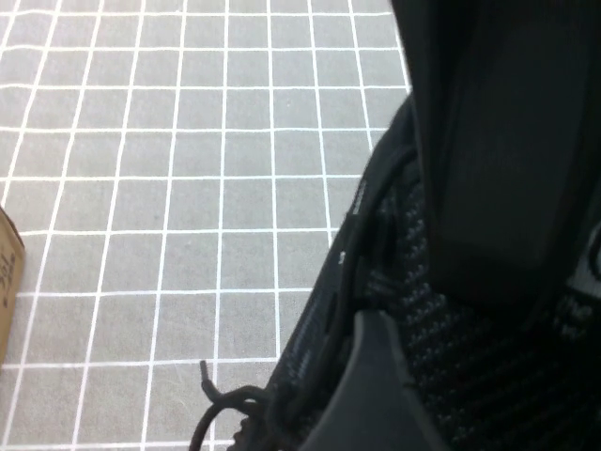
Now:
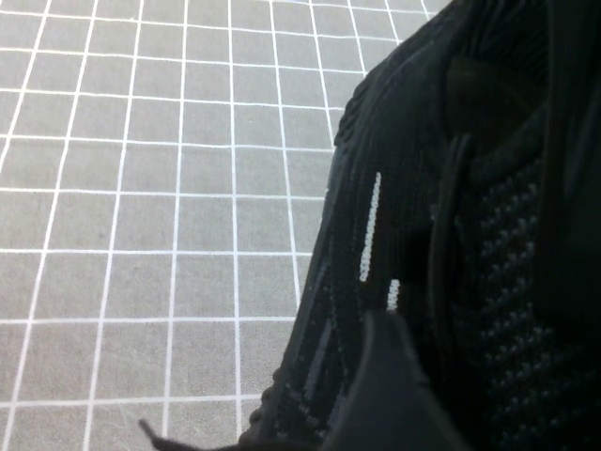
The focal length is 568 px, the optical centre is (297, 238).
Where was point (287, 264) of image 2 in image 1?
[323, 239]
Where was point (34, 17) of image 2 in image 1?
[89, 17]
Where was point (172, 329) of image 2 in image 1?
[219, 299]
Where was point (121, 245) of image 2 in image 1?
[174, 226]
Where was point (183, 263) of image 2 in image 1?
[228, 240]
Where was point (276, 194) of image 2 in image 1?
[312, 174]
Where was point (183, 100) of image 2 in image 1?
[226, 87]
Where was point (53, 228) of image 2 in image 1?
[114, 212]
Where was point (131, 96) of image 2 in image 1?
[179, 87]
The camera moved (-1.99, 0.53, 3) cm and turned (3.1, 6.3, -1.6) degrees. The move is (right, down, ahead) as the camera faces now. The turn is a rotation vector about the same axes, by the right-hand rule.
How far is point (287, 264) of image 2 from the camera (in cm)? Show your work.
Match in image 1: (323, 239)
Lens distortion: small
Corrected for the turn = (323, 239) rotated by (-3.1, -6.3, 1.6) degrees = (260, 270)
Disparity in x = 260 - 287 = -27 px
Pixels from centre = 260 - 297 = -37 px
Depth = (focal length * move right - pixels from centre * move ahead) / disparity = (568 * (-1.99) - (-37) * 3) / (-27) = (-1130.32 - (-111)) / (-27) = -1019.32 / (-27) = 37.8 cm
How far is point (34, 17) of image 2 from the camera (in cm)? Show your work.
Match in image 1: (89, 17)
Lens distortion: small
Corrected for the turn = (89, 17) rotated by (-3.1, -6.3, 1.6) degrees = (26, 36)
Disparity in y = 36 - 17 = 19 px
Pixels from centre = 36 - 238 = -202 px
Depth = (focal length * move down - pixels from centre * move ahead) / disparity = (568 * 0.53 - (-202) * 3) / 19 = (301.04 - (-606)) / 19 = 907.04 / 19 = 47.7 cm
